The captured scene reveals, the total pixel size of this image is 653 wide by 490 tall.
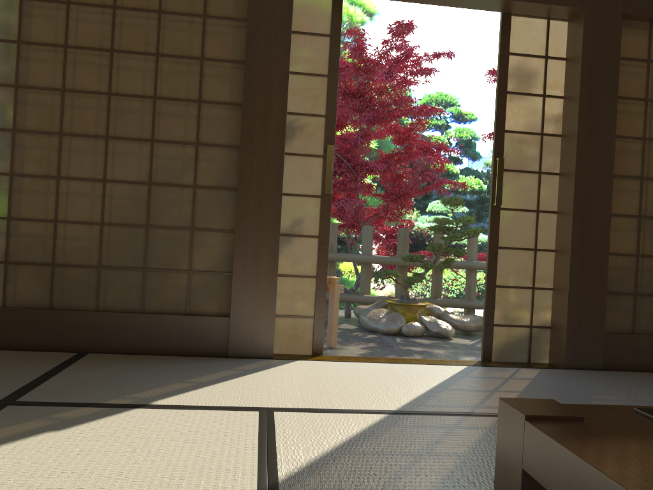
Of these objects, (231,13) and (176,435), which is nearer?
(176,435)

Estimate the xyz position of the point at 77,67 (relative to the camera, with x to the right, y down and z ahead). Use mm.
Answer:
(-1427, -1018, 3240)

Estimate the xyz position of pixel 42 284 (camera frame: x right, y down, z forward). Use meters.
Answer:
(-1.62, 0.23, 3.23)

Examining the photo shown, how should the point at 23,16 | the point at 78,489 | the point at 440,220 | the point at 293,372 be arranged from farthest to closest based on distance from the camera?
the point at 440,220 → the point at 23,16 → the point at 293,372 → the point at 78,489

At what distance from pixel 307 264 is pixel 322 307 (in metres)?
0.29

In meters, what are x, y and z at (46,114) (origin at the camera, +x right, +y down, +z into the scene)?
(-1.60, -0.74, 3.22)

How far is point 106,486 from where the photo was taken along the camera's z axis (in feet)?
4.93

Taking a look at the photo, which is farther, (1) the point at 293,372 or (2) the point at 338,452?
(1) the point at 293,372

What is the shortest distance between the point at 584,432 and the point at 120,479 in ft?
3.90

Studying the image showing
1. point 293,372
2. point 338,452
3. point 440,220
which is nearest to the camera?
point 338,452

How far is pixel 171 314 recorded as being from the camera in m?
3.29

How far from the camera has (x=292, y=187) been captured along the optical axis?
349 cm

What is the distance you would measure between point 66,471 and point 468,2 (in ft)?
10.8

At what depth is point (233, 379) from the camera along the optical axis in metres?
2.72

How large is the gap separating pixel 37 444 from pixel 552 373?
270 centimetres

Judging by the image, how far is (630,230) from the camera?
3.63m

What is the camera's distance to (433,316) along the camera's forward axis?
5.28 metres

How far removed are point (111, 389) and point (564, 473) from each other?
1.98 meters

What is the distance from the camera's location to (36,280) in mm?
3221

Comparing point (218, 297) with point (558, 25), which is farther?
point (558, 25)

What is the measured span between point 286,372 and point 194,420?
0.91 m

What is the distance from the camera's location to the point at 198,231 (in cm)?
332

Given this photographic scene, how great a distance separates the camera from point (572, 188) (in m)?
3.50
